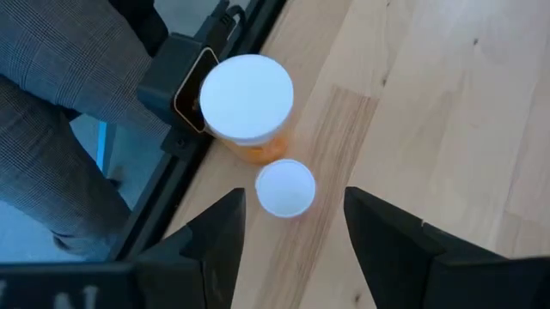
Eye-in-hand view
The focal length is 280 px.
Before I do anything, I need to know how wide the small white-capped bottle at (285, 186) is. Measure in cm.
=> 2.7 cm
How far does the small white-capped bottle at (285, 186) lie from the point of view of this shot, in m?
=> 0.125 m
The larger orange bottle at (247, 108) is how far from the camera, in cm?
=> 13.2 cm
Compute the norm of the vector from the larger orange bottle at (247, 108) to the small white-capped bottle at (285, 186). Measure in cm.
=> 4.1 cm
